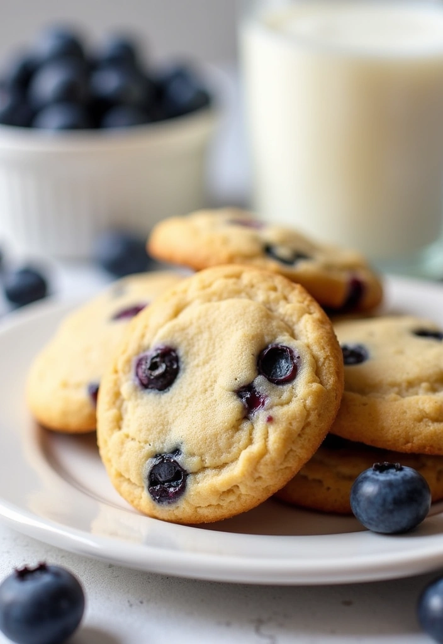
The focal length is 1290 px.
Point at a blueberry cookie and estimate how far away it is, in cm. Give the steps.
Position in the image: (219, 394)
Opposite edges: (132, 504), (302, 288)
Size in the image = sqrt((302 - 132)^2 + (504 - 288)^2) = 275 px
Actual size ≈ 6.0 cm
Depth = focal length * actual size / size in the image = 1290 * 6.0 / 275 = 28.1 cm
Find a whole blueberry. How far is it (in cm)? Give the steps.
Position in the image: (390, 498)
Opposite edges: (350, 497), (430, 499)
Size in the image = sqrt((430 - 350)^2 + (499 - 497)^2) = 80 px
Actual size ≈ 1.6 cm
Depth = focal length * actual size / size in the image = 1290 * 1.6 / 80 = 25.8 cm
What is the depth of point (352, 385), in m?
0.292
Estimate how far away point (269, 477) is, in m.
0.271
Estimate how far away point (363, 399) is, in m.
0.286
